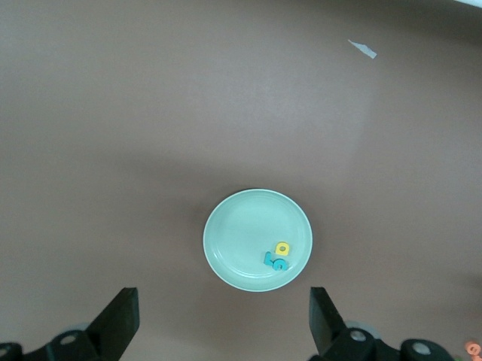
Relative to the jaws, the side-to-side position of the teal letter near (276,262) is 7.3 cm right.
The z-distance from the camera to the green plate near (230,226) is 54.5 cm.
